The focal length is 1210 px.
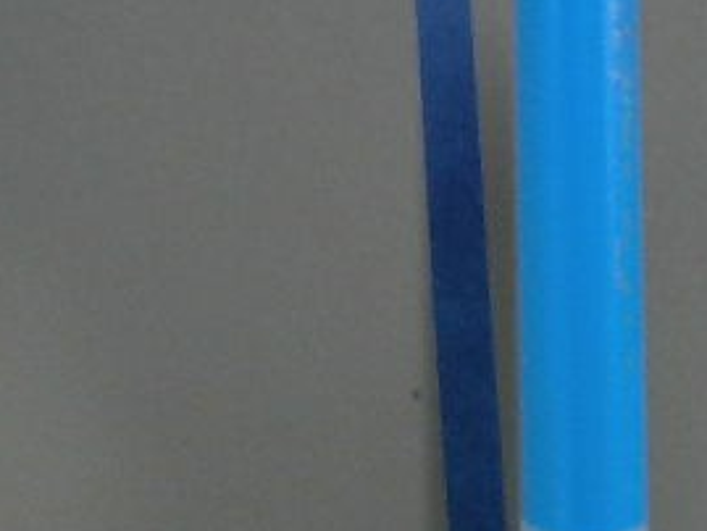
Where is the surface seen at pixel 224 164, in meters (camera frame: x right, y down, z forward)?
(-0.027, -0.022, 0.264)

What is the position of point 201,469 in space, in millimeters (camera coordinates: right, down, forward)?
(-31, 41, 262)

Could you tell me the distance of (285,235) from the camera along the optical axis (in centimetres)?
26.0

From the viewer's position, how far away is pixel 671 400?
25.3 centimetres

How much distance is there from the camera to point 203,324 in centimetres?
26.2

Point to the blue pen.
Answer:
(579, 151)

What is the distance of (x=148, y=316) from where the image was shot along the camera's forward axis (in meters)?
0.265

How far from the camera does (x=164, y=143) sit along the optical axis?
10.53 inches

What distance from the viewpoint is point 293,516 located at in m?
0.259

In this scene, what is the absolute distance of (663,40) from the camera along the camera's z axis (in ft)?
0.829

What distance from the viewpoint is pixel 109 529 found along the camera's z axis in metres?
0.266
